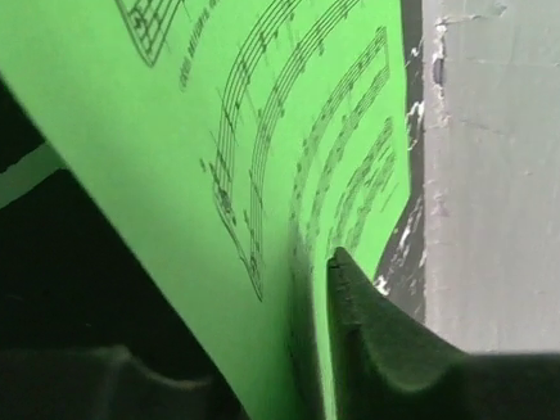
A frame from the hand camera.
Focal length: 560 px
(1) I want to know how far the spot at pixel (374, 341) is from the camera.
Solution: 8.3 cm.
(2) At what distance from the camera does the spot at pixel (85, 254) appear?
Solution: 10.3 cm.
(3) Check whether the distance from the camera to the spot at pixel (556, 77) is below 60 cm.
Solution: Yep.
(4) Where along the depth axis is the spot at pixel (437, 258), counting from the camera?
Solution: 37.5 cm.
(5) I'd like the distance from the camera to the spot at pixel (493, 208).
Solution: 34.0 cm.
